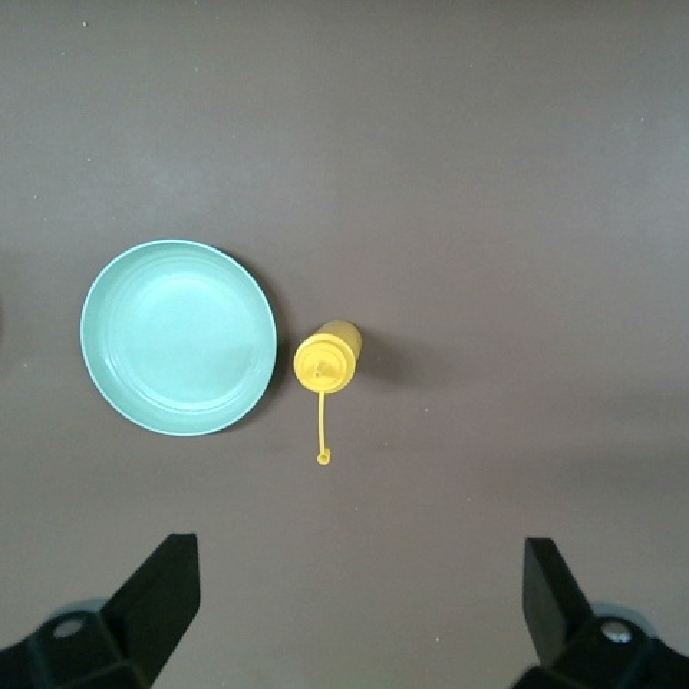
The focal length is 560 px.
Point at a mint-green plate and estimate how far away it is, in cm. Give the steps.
Location: (177, 323)
Edges: (81, 338), (276, 338)
Size in the image = 276 - 81 = 195 px
Actual size ≈ 19.8 cm
Depth = focal length · actual size / size in the image = 560 · 19.8 / 195 = 56.9 cm
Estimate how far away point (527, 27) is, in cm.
52.0
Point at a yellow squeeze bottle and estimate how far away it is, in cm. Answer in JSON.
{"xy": [327, 355], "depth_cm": 42.3}
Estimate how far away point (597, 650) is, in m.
0.098
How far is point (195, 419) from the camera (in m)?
0.574
